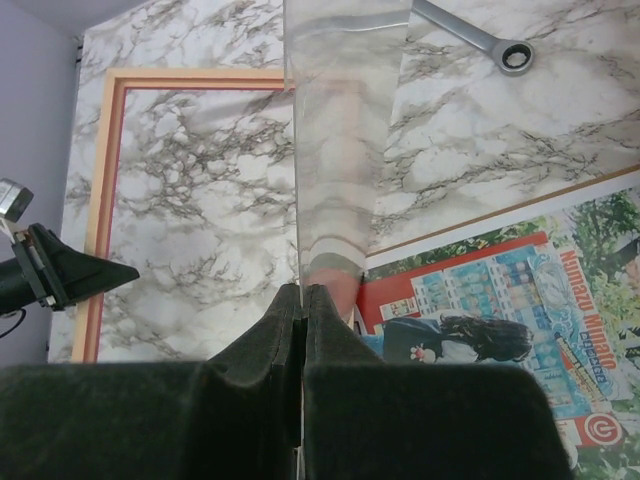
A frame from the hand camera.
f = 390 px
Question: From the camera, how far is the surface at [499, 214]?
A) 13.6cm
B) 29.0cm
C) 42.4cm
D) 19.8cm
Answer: C

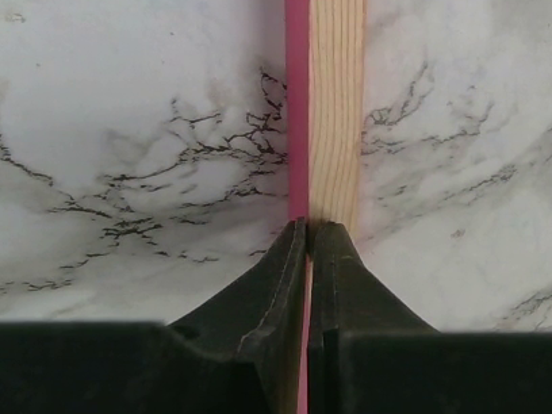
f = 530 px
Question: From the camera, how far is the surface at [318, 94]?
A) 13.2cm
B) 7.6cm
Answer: A

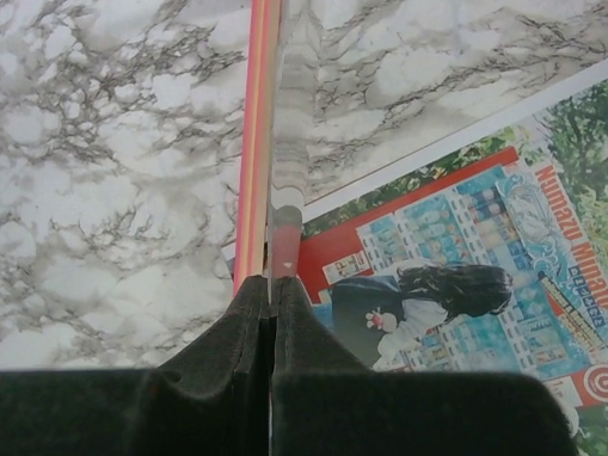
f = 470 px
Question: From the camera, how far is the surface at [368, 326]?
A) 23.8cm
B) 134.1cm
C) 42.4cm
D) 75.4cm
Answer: C

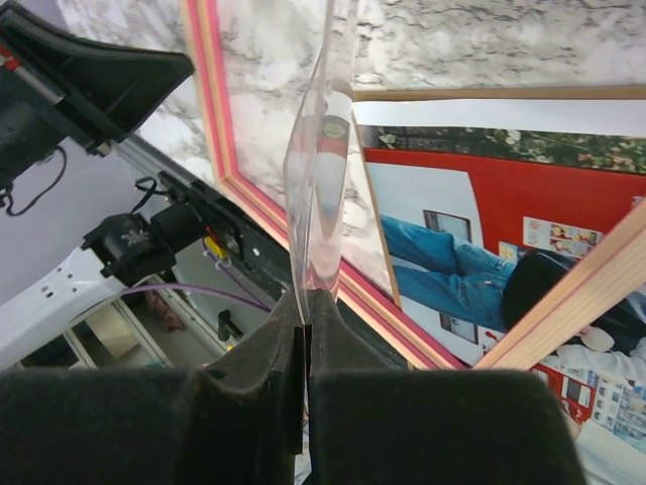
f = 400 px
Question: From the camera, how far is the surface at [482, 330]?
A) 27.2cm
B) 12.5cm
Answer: A

